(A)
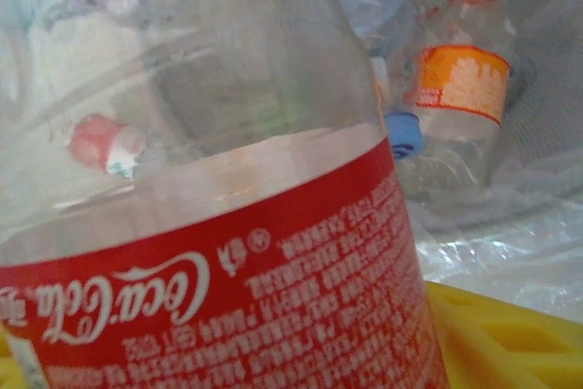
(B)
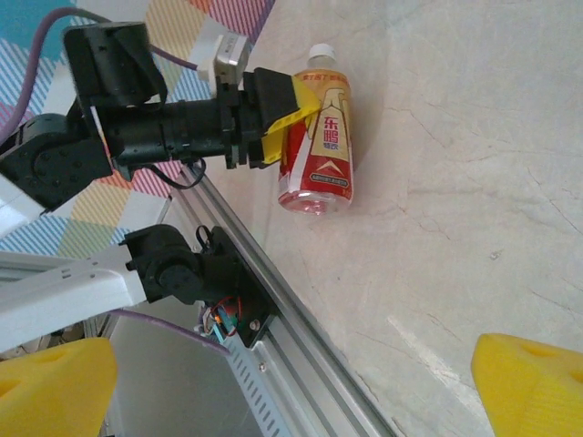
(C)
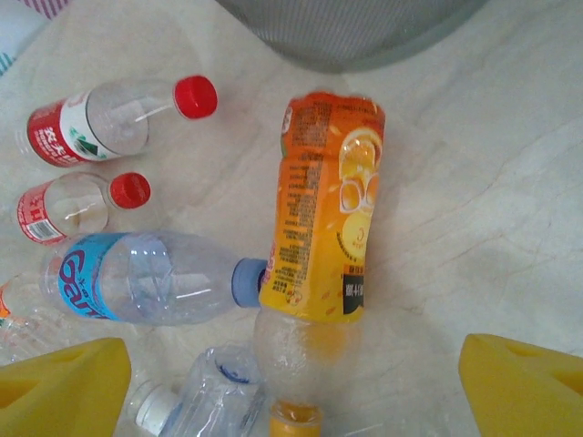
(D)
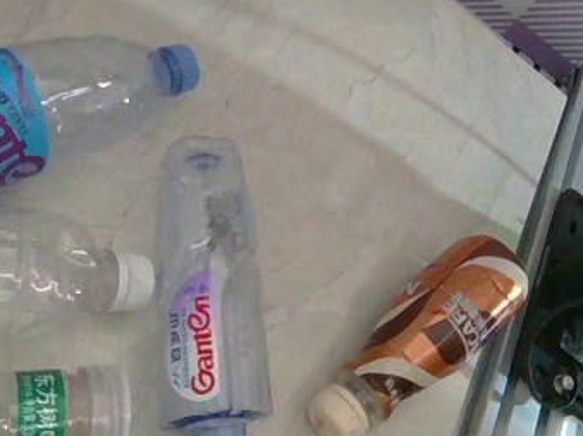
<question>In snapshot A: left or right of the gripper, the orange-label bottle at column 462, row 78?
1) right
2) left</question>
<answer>1)</answer>
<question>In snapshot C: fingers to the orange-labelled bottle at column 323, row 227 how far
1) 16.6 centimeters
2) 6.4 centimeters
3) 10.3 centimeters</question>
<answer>3)</answer>
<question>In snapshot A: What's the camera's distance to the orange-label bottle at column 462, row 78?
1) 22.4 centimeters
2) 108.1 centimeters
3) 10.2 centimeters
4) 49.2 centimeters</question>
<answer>1)</answer>
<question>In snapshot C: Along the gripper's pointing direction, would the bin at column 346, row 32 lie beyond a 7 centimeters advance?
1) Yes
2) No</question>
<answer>1)</answer>
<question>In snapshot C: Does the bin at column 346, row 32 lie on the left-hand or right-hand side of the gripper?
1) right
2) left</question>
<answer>1)</answer>
